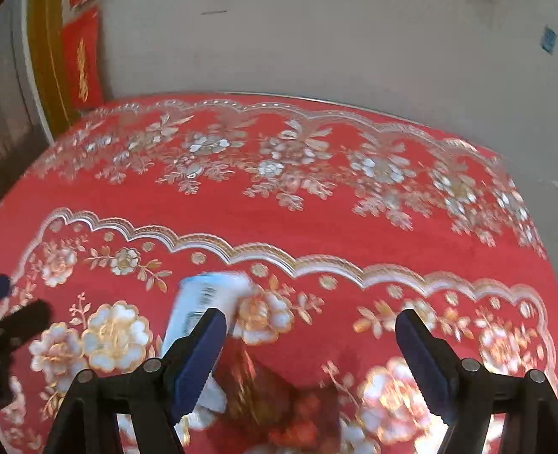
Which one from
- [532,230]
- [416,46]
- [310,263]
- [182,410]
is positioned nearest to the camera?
[182,410]

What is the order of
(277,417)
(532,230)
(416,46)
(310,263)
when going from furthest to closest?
(416,46), (532,230), (310,263), (277,417)

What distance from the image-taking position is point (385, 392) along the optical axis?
0.422 feet

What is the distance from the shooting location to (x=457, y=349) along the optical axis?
142 mm

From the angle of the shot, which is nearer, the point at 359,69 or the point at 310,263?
the point at 310,263

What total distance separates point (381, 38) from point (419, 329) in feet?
1.331

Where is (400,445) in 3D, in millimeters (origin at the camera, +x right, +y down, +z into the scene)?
(70, 132, 104)

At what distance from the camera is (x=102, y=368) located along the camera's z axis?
0.133 meters

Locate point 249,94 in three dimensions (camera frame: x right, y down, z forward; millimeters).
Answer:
(-56, -228, 410)

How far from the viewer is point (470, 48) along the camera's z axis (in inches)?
9.93

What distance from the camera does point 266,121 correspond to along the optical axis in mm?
343

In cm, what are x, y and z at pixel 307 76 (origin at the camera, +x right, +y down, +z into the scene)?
(4.1, -24.9, 37.9)

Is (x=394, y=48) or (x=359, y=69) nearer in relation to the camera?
(x=394, y=48)

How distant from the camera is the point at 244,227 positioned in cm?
21.6

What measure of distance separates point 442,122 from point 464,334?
0.368 meters

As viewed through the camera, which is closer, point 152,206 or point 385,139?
point 152,206

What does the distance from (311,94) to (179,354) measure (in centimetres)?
42.9

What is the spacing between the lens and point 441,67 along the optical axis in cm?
29.7

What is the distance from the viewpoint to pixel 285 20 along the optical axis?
316 mm

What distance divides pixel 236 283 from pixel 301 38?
0.378m

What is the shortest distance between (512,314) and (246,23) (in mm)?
520

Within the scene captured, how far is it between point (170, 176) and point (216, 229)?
9.8 centimetres

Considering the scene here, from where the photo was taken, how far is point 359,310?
6.63 inches
